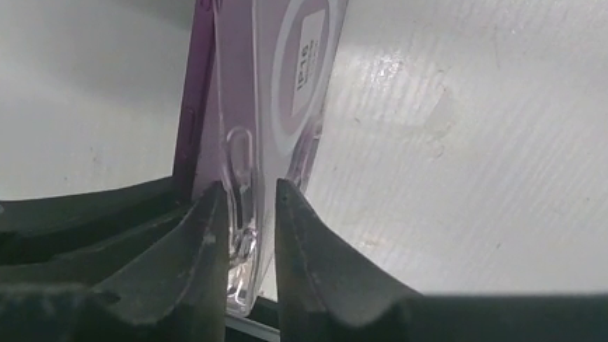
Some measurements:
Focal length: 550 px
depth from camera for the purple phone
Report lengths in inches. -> Approximately 6.5 inches
